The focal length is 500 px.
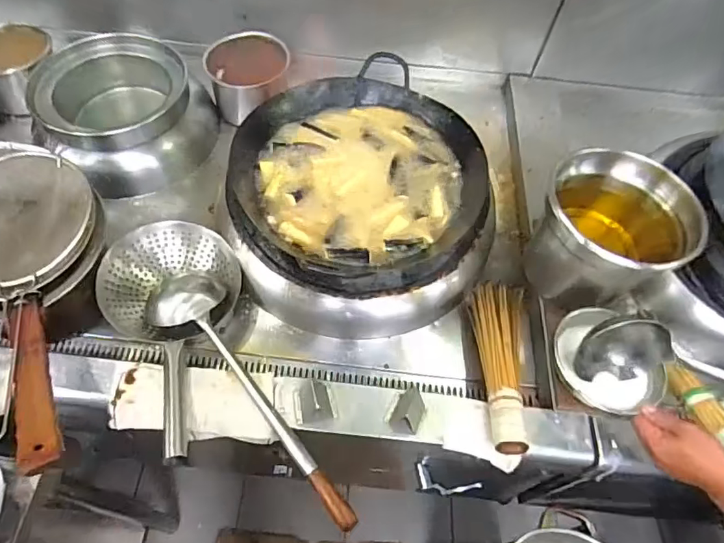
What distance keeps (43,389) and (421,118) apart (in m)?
0.77

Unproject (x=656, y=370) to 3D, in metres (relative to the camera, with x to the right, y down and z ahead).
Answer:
(0.442, 0.149, 0.771)

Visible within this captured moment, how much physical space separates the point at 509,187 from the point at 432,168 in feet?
0.97

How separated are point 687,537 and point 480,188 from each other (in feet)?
4.32

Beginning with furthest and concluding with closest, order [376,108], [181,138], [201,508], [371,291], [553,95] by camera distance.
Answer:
1. [201,508]
2. [553,95]
3. [181,138]
4. [376,108]
5. [371,291]

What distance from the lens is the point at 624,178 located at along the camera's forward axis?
33.22 inches

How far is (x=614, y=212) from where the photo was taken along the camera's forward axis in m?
0.90

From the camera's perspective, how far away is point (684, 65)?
135.9 cm

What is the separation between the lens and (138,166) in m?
1.13

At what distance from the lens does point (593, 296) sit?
872mm

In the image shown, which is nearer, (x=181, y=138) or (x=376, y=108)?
(x=376, y=108)

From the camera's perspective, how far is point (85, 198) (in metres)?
0.82

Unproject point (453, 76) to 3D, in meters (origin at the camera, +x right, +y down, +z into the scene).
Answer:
(0.241, -0.516, 1.332)

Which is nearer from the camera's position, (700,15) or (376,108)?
(376,108)

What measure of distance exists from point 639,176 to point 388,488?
107.6 centimetres

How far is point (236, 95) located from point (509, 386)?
0.85 metres

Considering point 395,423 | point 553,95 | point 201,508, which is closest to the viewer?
point 395,423

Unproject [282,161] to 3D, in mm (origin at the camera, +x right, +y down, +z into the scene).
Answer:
(-143, -198, 887)

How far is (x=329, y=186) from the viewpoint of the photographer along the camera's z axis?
86.4 cm

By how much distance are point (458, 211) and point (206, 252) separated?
1.518 feet

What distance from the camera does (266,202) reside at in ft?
2.72

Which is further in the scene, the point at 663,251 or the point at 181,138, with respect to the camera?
the point at 181,138

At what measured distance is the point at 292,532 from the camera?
140.5cm
